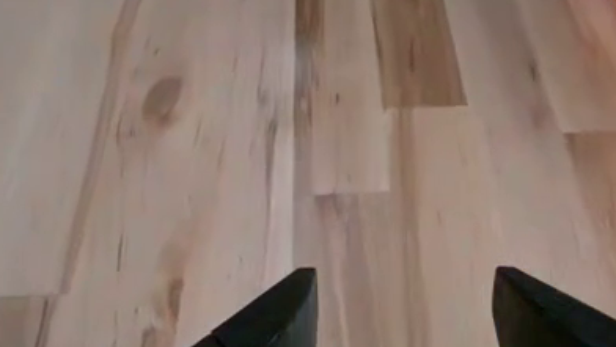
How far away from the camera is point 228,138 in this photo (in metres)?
0.250

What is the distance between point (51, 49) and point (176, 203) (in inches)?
4.96

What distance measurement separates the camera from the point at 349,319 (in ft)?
0.643

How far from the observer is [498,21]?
11.38 inches

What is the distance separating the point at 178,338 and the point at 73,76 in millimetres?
155

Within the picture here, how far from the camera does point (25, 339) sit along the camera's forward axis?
0.200 meters

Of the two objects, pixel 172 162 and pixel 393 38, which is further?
pixel 393 38

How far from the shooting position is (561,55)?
0.272 meters

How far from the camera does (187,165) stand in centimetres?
24.2

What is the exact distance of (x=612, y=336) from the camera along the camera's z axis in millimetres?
67

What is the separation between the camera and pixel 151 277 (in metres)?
0.211

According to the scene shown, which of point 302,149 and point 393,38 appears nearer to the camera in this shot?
point 302,149

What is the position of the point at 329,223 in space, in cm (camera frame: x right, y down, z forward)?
(1.0, 2.2, 22.1)

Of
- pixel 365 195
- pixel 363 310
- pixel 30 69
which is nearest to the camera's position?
pixel 363 310

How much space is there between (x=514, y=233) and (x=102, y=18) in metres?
0.250

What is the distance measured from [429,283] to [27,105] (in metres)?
0.212

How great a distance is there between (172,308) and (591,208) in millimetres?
186

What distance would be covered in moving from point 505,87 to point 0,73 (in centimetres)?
26.1

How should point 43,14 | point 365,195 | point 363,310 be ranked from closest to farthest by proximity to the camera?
point 363,310 < point 365,195 < point 43,14

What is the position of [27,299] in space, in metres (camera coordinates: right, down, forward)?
(-0.109, 0.050, 0.209)

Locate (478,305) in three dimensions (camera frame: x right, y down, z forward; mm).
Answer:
(69, 53, 196)

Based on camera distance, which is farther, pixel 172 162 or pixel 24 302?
pixel 172 162

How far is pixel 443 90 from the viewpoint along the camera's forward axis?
0.857 ft
